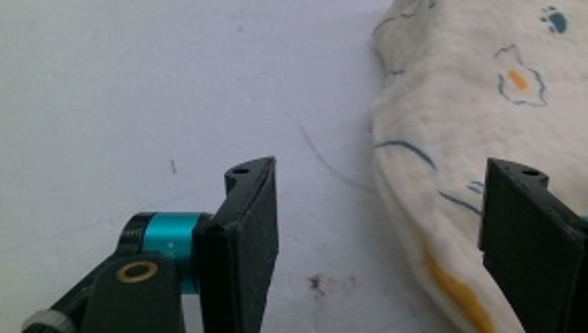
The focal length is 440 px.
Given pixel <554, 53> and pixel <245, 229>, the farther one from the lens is pixel <554, 53>.
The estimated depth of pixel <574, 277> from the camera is 2.5 inches.
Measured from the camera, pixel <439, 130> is 5.1 inches away.
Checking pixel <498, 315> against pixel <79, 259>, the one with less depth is pixel <498, 315>.
